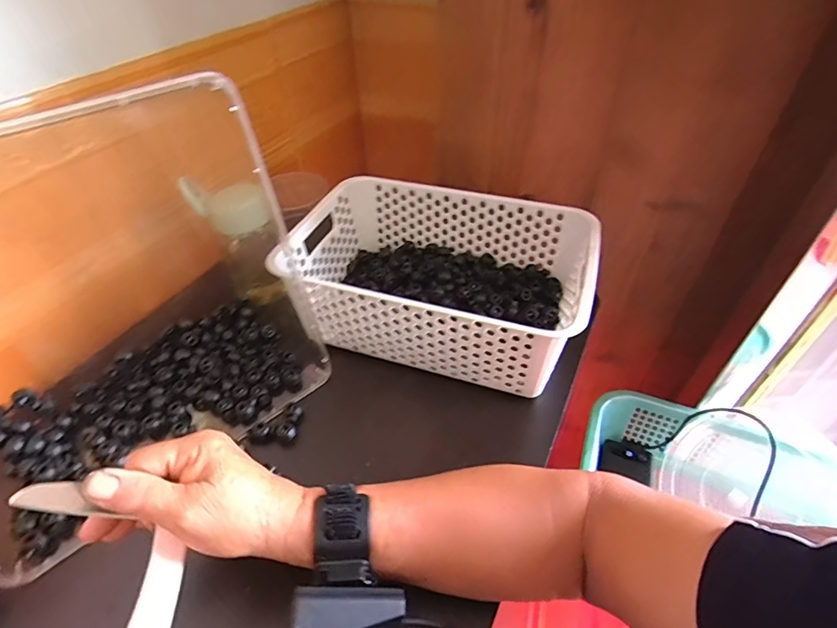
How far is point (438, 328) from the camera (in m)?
0.446
